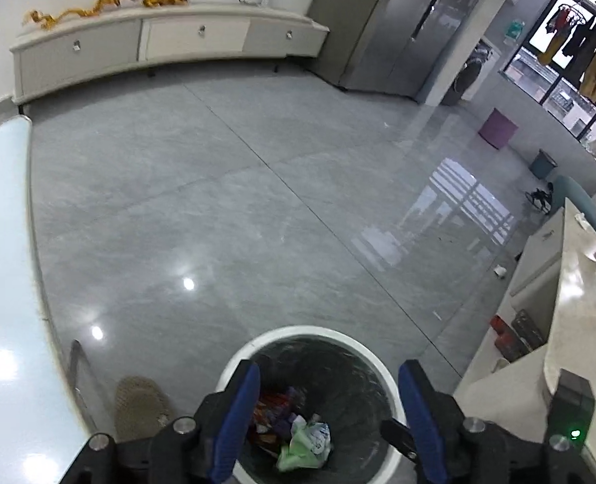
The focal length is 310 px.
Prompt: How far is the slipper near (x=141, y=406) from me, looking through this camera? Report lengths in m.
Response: Approximately 0.425 m.

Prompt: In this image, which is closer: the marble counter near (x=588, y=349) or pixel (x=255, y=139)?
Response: The marble counter near (x=588, y=349), I think.

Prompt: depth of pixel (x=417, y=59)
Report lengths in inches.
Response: It's 76.6 in away.

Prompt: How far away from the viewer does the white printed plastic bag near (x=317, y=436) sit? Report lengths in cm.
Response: Roughly 43.3 cm from the viewpoint.

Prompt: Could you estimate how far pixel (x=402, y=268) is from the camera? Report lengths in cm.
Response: Its depth is about 94.1 cm.

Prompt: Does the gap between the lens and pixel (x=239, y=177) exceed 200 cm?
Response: No

